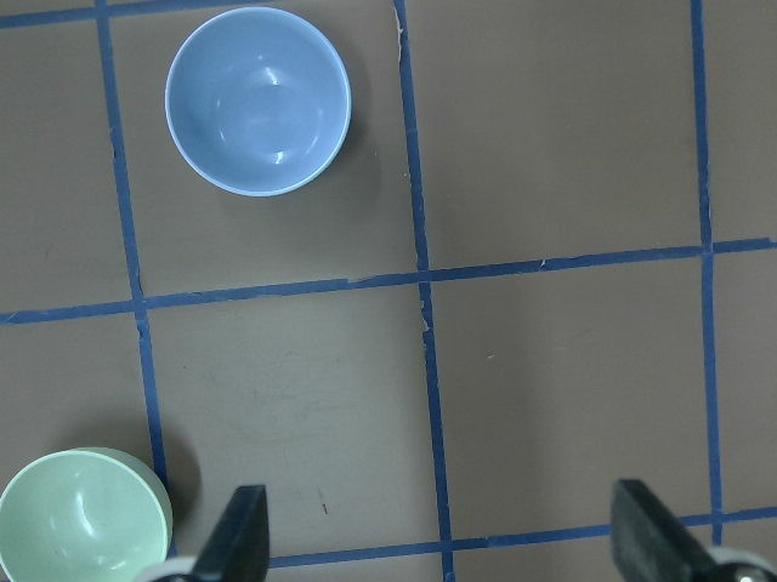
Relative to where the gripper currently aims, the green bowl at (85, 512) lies 277 mm left and 166 mm down.
